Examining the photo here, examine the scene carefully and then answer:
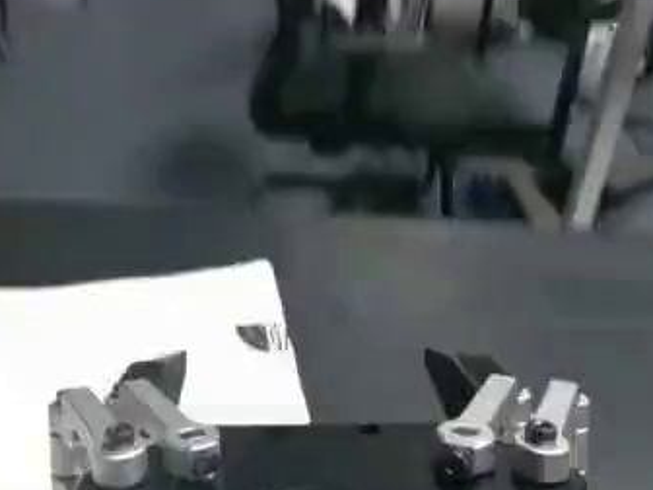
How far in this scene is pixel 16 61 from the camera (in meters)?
2.975

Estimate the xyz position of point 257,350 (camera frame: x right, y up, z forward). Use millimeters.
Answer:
(-35, -52, 315)

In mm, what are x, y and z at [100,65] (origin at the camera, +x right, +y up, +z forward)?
(-1111, 880, 2989)

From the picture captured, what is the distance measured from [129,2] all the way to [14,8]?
27.23 inches

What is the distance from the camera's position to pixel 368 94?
1.365m

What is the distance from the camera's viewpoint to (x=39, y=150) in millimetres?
2289

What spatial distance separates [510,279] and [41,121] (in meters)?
2.506

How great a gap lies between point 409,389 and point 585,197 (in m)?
1.477

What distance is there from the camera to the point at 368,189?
2118 mm

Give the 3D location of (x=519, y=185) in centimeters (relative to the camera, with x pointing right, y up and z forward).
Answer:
(61.7, 19.3, 208.1)

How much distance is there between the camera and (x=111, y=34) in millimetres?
3374

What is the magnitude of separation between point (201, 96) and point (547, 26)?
190.6 cm

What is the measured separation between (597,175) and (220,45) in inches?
90.54

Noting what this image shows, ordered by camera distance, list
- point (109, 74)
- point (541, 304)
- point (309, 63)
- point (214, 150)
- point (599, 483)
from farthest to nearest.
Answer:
point (109, 74), point (214, 150), point (309, 63), point (541, 304), point (599, 483)

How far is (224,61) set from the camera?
3136 millimetres

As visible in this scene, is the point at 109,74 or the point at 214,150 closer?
the point at 214,150

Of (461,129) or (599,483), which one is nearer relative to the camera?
(599,483)

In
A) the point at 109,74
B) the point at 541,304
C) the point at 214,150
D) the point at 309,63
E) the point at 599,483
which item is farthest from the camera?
the point at 109,74

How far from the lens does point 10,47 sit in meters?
3.124

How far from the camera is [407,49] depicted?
1287 millimetres

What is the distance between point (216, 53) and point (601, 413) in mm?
3179

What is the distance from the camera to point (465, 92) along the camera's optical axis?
154.7 cm

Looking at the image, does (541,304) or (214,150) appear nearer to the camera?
(541,304)
